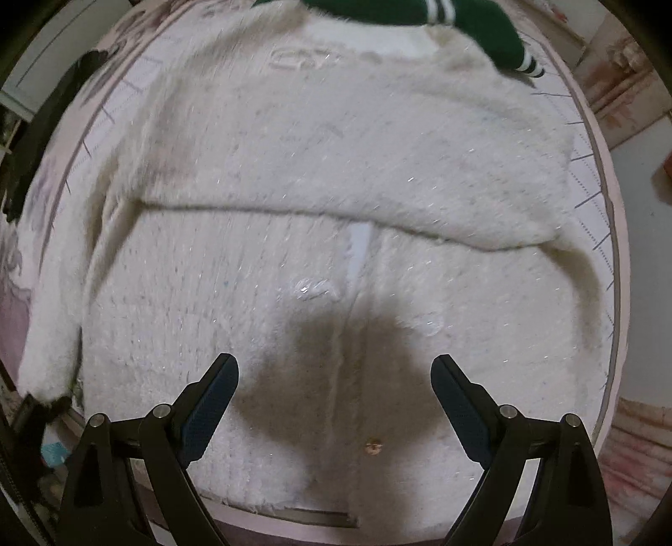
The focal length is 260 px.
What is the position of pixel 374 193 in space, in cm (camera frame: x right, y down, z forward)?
(2.7, -6.1, 16.2)

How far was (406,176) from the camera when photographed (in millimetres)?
164

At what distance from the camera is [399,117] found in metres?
0.169

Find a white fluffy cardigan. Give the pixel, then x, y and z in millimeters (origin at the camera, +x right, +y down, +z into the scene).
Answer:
(336, 177), at (2, -73, 164)

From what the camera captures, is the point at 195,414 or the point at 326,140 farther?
the point at 326,140

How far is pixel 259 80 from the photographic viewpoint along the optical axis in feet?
0.572

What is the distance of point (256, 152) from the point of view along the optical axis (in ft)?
0.548

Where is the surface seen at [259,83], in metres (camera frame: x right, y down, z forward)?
(-0.067, -0.182, 0.174)

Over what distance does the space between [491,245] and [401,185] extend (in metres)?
0.076

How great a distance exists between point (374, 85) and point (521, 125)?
0.150 m

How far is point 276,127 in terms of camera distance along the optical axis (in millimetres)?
169

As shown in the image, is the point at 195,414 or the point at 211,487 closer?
the point at 195,414

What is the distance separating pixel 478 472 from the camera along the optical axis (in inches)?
5.33

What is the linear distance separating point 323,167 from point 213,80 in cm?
16.1

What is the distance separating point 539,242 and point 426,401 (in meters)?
0.150

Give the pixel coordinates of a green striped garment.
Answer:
[399,13]

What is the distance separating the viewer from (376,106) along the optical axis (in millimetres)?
170

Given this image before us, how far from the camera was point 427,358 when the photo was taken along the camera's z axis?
0.150m
